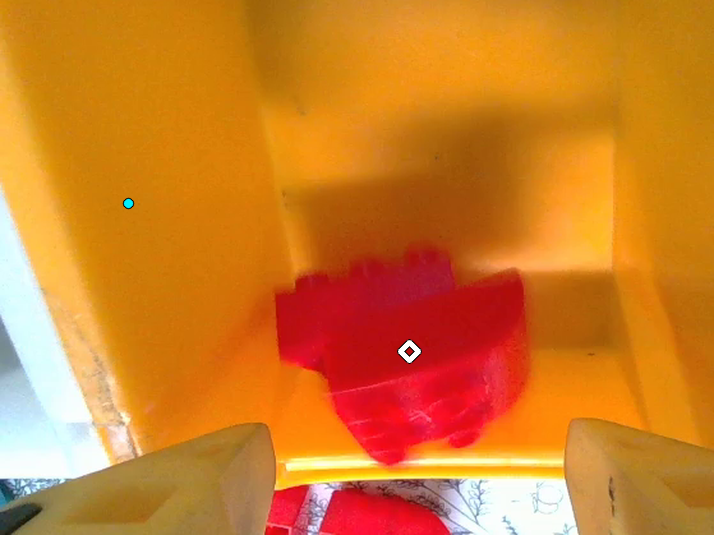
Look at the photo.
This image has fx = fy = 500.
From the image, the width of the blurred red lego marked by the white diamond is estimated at 4.5 cm.
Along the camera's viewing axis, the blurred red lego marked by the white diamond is 10.8 cm out.
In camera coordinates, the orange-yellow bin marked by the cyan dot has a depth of 8.9 cm.
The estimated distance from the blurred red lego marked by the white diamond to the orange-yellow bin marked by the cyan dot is 6.2 cm.
